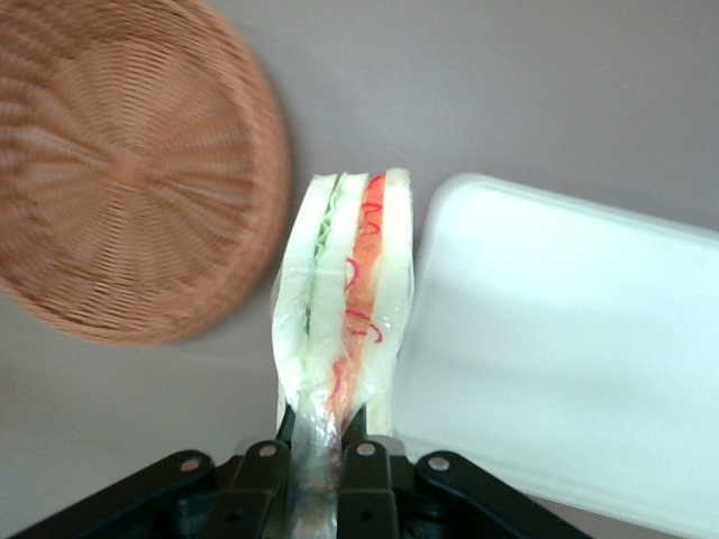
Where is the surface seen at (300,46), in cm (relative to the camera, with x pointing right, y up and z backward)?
(-5.2, 19.1, -36.1)

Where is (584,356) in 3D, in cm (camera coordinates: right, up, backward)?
(19.7, -7.2, -38.4)

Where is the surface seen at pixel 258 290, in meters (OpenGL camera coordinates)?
(-0.095, -0.014, -0.400)

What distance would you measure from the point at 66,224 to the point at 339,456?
39.0 centimetres

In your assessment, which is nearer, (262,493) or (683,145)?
(262,493)

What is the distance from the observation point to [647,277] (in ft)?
1.205

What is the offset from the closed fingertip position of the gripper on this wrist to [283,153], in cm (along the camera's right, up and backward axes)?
(-4.7, 14.4, -16.2)

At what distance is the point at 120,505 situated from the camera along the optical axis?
0.093 m

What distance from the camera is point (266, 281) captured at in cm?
39.8

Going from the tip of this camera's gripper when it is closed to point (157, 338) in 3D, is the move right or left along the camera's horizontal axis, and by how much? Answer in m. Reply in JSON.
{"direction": "left", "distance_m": 0.158}

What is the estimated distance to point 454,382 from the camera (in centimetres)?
40.1

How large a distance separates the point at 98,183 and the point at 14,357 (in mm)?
212

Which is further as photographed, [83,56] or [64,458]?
[64,458]

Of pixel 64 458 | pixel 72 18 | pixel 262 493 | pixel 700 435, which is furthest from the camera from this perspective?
pixel 64 458

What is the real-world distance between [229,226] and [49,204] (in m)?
0.172

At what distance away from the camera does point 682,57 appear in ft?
1.106

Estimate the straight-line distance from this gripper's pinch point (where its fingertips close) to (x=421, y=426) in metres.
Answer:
0.273

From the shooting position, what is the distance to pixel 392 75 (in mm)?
359

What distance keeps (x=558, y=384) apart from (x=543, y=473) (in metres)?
0.090

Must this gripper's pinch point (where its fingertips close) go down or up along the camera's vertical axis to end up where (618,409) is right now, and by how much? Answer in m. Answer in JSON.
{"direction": "down", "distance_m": 0.068}

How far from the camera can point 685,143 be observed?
1.140 feet

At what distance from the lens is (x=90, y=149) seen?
0.382 metres

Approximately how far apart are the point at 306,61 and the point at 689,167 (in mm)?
325

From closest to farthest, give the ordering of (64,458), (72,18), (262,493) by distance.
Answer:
1. (262,493)
2. (72,18)
3. (64,458)

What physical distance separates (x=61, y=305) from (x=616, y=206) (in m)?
0.481

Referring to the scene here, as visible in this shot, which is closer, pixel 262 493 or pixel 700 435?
pixel 262 493

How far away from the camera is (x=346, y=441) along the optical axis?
0.411 ft
